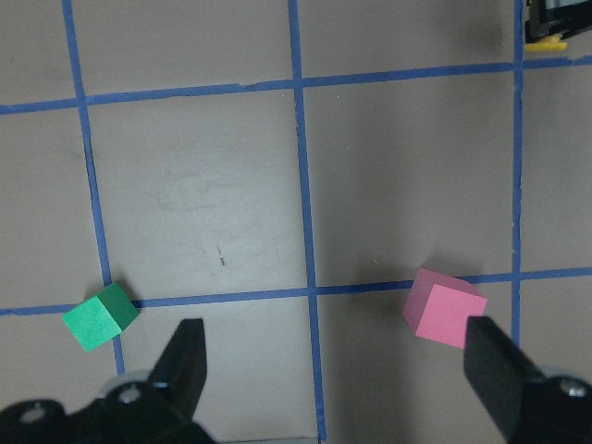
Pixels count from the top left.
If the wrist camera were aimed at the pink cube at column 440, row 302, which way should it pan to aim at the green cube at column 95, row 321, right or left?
left
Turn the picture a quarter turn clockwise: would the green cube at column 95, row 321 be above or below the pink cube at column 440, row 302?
above
